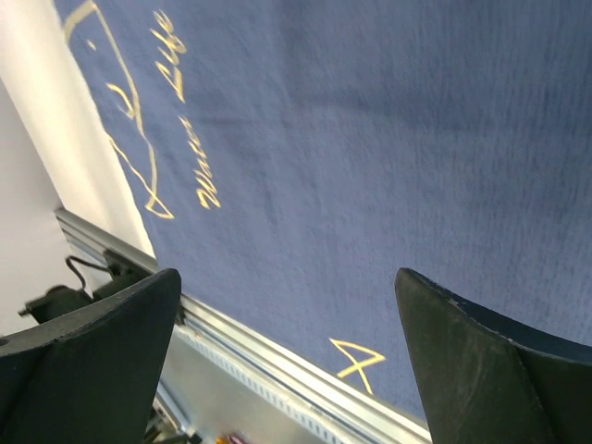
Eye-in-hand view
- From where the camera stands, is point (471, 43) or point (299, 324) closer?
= point (471, 43)
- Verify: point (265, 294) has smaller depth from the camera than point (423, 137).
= no
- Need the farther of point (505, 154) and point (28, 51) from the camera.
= point (28, 51)
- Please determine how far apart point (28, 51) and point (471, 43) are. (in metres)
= 0.505
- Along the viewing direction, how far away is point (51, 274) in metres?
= 0.750
